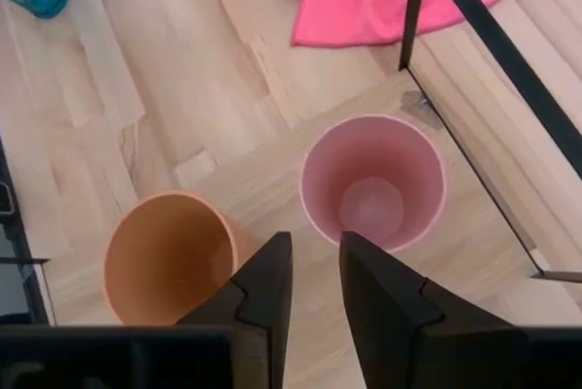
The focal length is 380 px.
1. Find the pale pink cup at (372, 174) in the image. Is the orange-brown cup at (180, 248) to the right or left of it? Return JSON.
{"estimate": "left"}
2. Regarding the picture, is the pale pink cup at (372, 174) down or up from the orange-brown cup at (180, 248)? Return JSON.
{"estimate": "up"}
